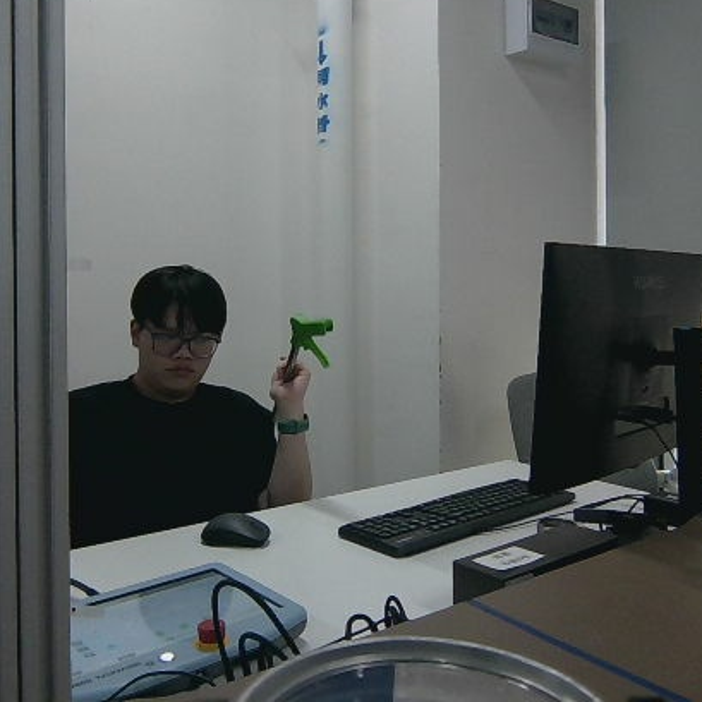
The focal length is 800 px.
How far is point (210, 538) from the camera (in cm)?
122.9
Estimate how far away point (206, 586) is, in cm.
98.9
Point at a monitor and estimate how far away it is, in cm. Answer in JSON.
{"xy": [620, 306], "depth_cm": 112.5}
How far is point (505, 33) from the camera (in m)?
2.687
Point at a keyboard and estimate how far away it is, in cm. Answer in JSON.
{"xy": [407, 531], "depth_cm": 123.3}
